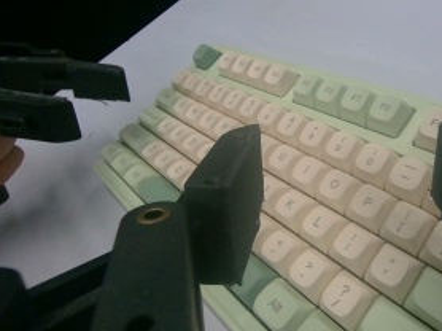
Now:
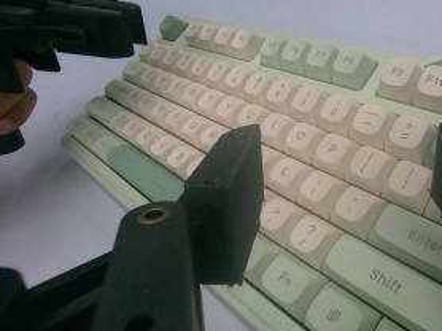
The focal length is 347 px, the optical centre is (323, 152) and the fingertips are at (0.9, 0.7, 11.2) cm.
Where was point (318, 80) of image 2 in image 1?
[353, 123]
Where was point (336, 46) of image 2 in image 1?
[372, 90]
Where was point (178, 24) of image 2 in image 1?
[212, 53]
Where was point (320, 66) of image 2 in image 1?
[355, 109]
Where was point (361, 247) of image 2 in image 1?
[396, 312]
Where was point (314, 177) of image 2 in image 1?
[348, 231]
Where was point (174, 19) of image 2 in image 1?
[207, 49]
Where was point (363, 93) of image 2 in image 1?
[400, 141]
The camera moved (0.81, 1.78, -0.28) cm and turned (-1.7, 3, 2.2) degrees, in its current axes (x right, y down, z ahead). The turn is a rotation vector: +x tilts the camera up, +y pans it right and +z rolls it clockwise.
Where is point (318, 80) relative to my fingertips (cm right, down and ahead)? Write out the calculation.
Same point in image 1: (353, 123)
Lens distortion: small
Without the rotation = (353, 123) rotated by (1.7, -3, -2.2) degrees = (333, 112)
Shift in y = 112 − 80 = 32 px
Pixels from centre = 112 − 152 = -40 px
Depth = (focal length × move down − pixels from centre × move ahead) ÷ shift = (347 × 1.78 − (-40) × (-0.28)) ÷ 32 = (617.66 − 11.2) ÷ 32 = 606.46 ÷ 32 = 19.0 cm
Right of the camera = (x − centre x) × depth ÷ focal length = (318 − 323) × 19.0 ÷ 347 = -0.3 cm
Down from the camera = (y − centre y) × depth ÷ focal length = (80 − 152) × 19.0 ÷ 347 = -3.9 cm
From the fingertips = (right, down, depth) − fingertips = (-0.3, -3.9, 19.0) − (0.9, 0.7, 11.2) = (-1.2, -4.6, 7.8) cm
Between the fingers? no
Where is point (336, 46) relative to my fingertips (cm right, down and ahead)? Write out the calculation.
Same point in image 1: (372, 90)
Lens distortion: small
Without the rotation = (372, 90) rotated by (1.7, -3, -2.2) degrees = (351, 78)
Shift in y = 78 − 46 = 32 px
Pixels from centre = 78 − 152 = -74 px
Depth = (focal length × move down − pixels from centre × move ahead) ÷ shift = (347 × 1.78 − (-74) × (-0.28)) ÷ 32 = (617.66 − 20.72) ÷ 32 = 596.94 ÷ 32 = 18.7 cm
Right of the camera = (x − centre x) × depth ÷ focal length = (336 − 323) × 18.7 ÷ 347 = 0.7 cm
Down from the camera = (y − centre y) × depth ÷ focal length = (46 − 152) × 18.7 ÷ 347 = -5.7 cm
From the fingertips = (right, down, depth) − fingertips = (0.7, -5.7, 18.7) − (0.9, 0.7, 11.2) = (-0.2, -6.4, 7.5) cm
Between the fingers? no
